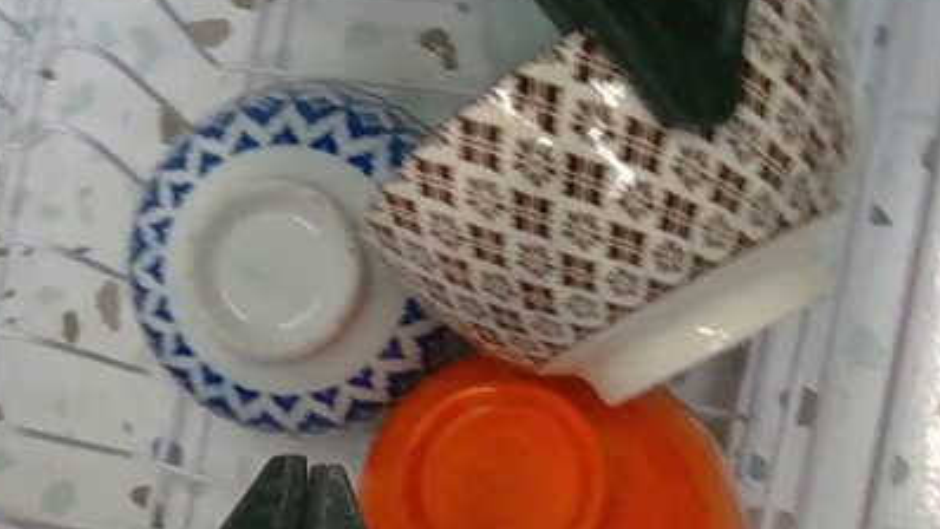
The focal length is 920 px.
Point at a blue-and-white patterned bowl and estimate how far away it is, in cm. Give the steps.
Location: (268, 310)
Edges: (261, 90), (308, 432)
Size in the image = sqrt((308 - 261)^2 + (432 - 90)^2) = 345 px
Physical size ≈ 10.0 cm
Depth = focal length * physical size / size in the image = 920 * 10.0 / 345 = 26.7 cm
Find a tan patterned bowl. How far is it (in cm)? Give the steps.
Location: (605, 246)
Edges: (431, 303), (845, 90)
Size in the image = sqrt((845 - 431)^2 + (303 - 90)^2) = 466 px
Physical size ≈ 9.2 cm
Depth = focal length * physical size / size in the image = 920 * 9.2 / 466 = 18.2 cm
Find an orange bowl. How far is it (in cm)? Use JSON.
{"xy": [568, 525], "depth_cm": 21.4}
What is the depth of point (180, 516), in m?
0.36
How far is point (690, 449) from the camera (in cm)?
23.2
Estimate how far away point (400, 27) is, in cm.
34.2
